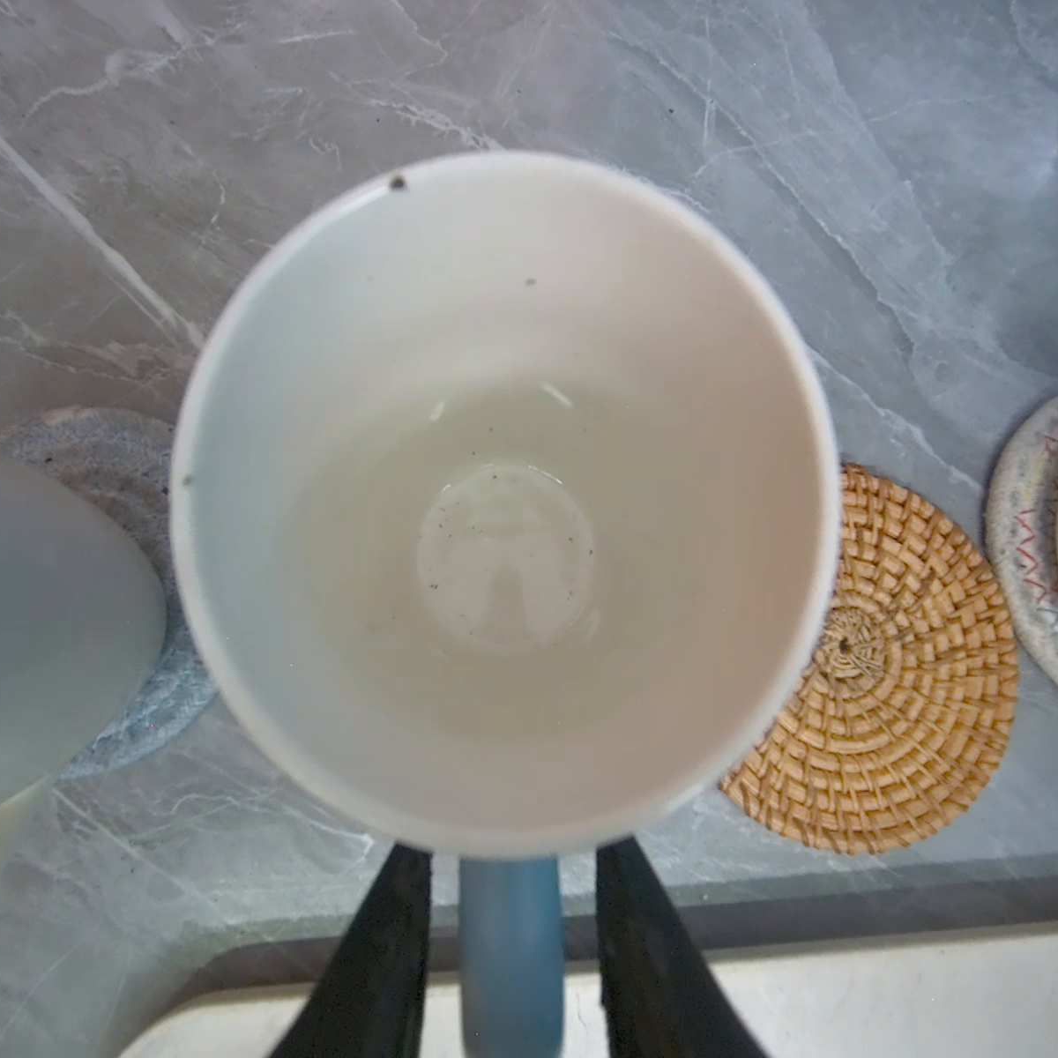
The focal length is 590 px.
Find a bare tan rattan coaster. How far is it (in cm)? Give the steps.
Location: (875, 758)
Endpoints: (830, 849), (956, 527)
Size in the image = sqrt((956 - 830)**2 + (849 - 527)**2) = 346 px
Real size ~ 10.0 cm
Depth = focal length * real size / size in the image = 590 * 10.0 / 346 = 17.1 cm
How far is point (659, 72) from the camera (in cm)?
21.6
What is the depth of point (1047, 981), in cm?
16.8
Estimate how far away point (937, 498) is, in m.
0.19
